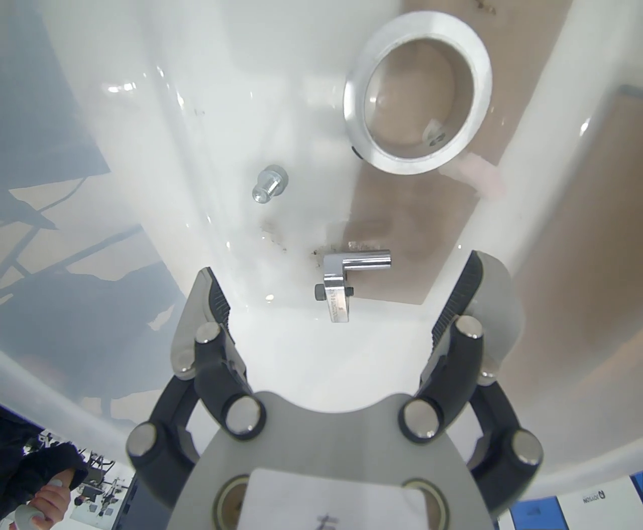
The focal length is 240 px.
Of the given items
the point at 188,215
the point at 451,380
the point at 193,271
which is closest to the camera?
the point at 451,380

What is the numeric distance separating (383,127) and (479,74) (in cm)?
3.5

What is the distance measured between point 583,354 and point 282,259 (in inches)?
6.03

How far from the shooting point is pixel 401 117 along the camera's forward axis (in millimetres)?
94

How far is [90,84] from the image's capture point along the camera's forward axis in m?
0.084

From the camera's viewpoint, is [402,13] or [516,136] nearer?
[402,13]

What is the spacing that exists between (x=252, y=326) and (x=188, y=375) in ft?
0.373

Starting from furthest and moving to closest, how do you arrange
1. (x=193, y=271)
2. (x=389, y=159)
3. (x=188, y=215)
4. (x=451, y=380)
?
1. (x=193, y=271)
2. (x=188, y=215)
3. (x=389, y=159)
4. (x=451, y=380)

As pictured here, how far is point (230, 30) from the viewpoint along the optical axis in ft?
0.255

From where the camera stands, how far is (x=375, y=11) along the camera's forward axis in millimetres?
75

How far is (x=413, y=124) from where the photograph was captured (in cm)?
9.6

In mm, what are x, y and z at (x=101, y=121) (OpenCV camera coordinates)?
(-101, -58, 93)

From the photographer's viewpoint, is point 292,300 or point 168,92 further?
point 292,300

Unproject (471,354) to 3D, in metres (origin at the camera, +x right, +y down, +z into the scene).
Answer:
(0.043, 0.031, 0.074)

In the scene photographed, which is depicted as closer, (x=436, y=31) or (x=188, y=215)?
(x=436, y=31)

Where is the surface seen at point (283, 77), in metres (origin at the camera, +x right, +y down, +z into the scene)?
(-0.018, -0.066, 0.087)

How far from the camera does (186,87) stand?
0.289 ft

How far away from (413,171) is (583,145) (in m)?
0.077

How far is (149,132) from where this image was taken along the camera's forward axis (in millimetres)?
97

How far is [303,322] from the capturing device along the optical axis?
0.183m

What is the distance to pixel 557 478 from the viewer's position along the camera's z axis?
10.0cm

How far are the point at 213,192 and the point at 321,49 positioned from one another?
0.077 metres
